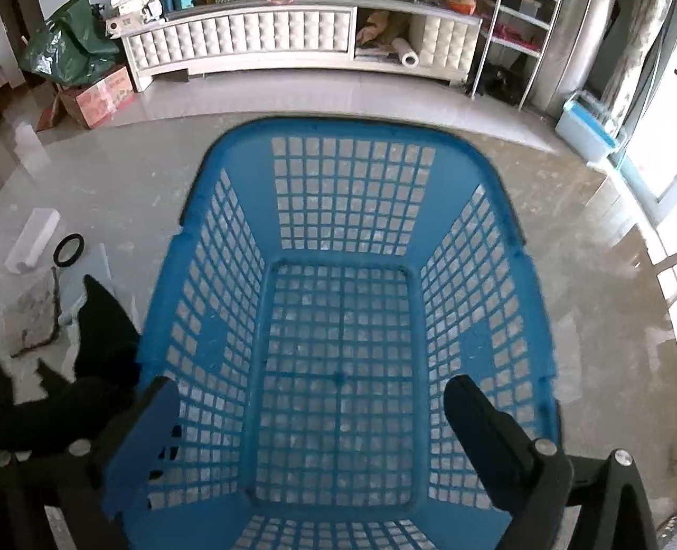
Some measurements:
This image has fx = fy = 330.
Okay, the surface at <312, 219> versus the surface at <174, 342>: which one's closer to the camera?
the surface at <174, 342>

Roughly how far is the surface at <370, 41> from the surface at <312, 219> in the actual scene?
151.4 cm

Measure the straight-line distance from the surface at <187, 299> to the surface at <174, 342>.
2.3 cm

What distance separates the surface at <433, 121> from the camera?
116.0 cm

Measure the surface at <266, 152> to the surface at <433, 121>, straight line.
118.3 cm

